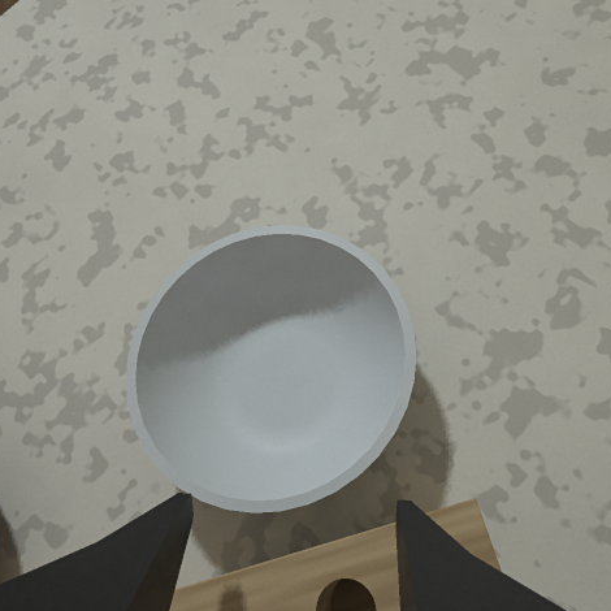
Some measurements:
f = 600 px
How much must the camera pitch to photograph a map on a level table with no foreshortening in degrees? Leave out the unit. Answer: 25
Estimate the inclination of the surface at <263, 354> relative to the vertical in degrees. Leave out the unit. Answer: 90
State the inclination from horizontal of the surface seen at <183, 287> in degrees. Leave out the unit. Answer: 72
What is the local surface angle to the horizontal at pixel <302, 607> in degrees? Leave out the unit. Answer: 0
